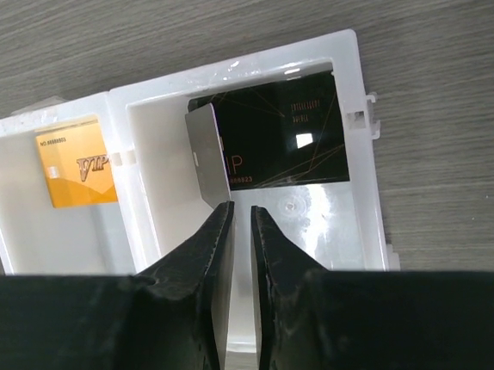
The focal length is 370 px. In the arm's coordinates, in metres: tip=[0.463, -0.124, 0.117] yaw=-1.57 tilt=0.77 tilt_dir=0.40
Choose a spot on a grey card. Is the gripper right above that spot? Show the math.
Grey card: pixel (205, 157)
Going straight down, the gripper lands at: (278, 182)
Gap right in the image ~ -0.045 m
Gap up in the image ~ 0.011 m
Image right, in the arm's axes = (cos(yaw), sin(yaw)) = (cos(-1.57), sin(-1.57)) = (0.001, -1.000)
Image up, in the arm's axes = (-sin(yaw), cos(yaw)) = (1.000, 0.001)
Move = gap right * image right + gap up * image up = -0.045 * (0.001, -1.000) + 0.011 * (1.000, 0.001) = (0.011, 0.045) m
Goal = tip + move = (0.463, -0.124) + (0.011, 0.045) = (0.474, -0.079) m
Distance to move = sqrt(0.011**2 + 0.045**2) = 0.046 m
Lined up (within 0.02 m)? 0.046 >= 0.02, so no
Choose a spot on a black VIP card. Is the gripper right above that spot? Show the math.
Black VIP card: pixel (283, 139)
Going straight down, the gripper lands at: (278, 182)
Gap right in the image ~ 0.002 m
Gap up in the image ~ 0.023 m
Image right, in the arm's axes = (cos(yaw), sin(yaw)) = (cos(-1.57), sin(-1.57)) = (0.001, -1.000)
Image up, in the arm's axes = (-sin(yaw), cos(yaw)) = (1.000, 0.001)
Move = gap right * image right + gap up * image up = 0.002 * (0.001, -1.000) + 0.023 * (1.000, 0.001) = (0.023, -0.002) m
Goal = tip + move = (0.463, -0.124) + (0.023, -0.002) = (0.486, -0.126) m
Distance to move = sqrt(0.023**2 + (-0.002)**2) = 0.023 m
Lined up (within 0.02 m)? 0.023 >= 0.02, so no
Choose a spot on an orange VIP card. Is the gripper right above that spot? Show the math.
Orange VIP card: pixel (75, 164)
Going straight down, the gripper lands at: (278, 182)
Gap right in the image ~ -0.146 m
Gap up in the image ~ -0.001 m
Image right, in the arm's axes = (cos(yaw), sin(yaw)) = (cos(-1.57), sin(-1.57)) = (0.001, -1.000)
Image up, in the arm's axes = (-sin(yaw), cos(yaw)) = (1.000, 0.001)
Move = gap right * image right + gap up * image up = -0.146 * (0.001, -1.000) + (-0.001) * (1.000, 0.001) = (-0.001, 0.146) m
Goal = tip + move = (0.463, -0.124) + (-0.001, 0.146) = (0.462, 0.022) m
Distance to move = sqrt((-0.001)**2 + 0.146**2) = 0.146 m
Lined up (within 0.02 m)? 0.146 >= 0.02, so no
